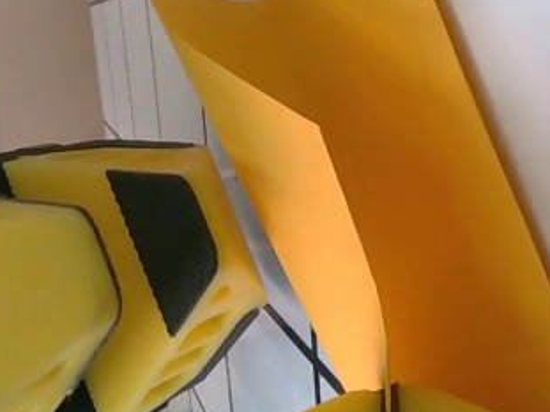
The distance between the camera and the paper seen at (377, 145) comes out to 11.1 cm.
The distance between the camera and the spot at pixel (207, 259) comes out to 10.8 cm.
The distance between the camera and the spot at pixel (407, 66) comes out to 10.1 cm.
The distance between the camera and the spot at pixel (275, 15) comes out to 13.5 cm.
The distance between the camera and the spot at pixel (359, 61) comes out to 11.3 cm.
